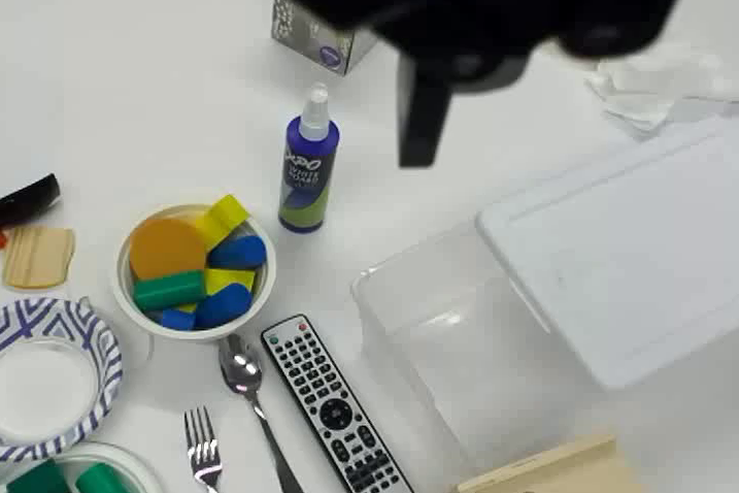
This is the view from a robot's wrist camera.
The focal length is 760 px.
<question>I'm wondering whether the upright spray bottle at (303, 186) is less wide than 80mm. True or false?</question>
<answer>true</answer>
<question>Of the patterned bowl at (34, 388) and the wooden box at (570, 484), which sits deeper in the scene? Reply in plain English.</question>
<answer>The patterned bowl.</answer>
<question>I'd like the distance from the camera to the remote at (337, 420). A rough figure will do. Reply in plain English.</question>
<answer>684mm from the camera.</answer>
